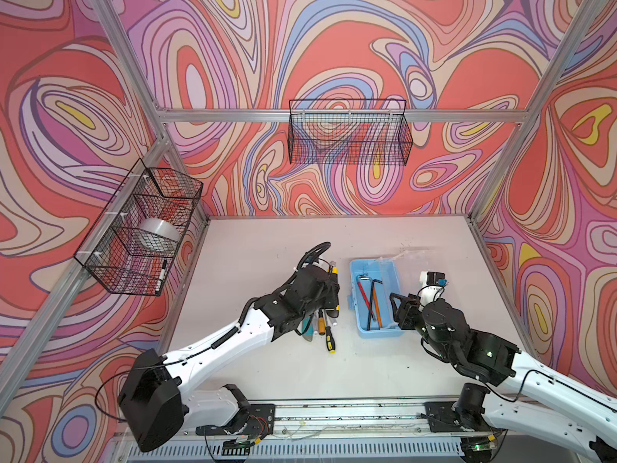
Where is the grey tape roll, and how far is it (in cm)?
(159, 236), 70.9 cm
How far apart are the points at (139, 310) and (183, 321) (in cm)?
14.2
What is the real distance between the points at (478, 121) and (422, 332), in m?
0.78
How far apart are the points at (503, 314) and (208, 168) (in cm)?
119.1
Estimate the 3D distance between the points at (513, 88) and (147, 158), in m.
1.16
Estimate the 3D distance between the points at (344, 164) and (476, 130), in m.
0.48
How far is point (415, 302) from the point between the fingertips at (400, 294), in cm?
9.2
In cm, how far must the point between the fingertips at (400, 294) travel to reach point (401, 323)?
10.9
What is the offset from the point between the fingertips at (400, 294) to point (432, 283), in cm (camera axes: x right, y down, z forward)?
4.2, -4.6, -11.8
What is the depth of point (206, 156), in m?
1.05
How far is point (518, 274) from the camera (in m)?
1.00
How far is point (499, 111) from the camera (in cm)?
92.8
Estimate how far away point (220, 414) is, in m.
0.60
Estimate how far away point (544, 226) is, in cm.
87.7
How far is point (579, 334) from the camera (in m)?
0.75
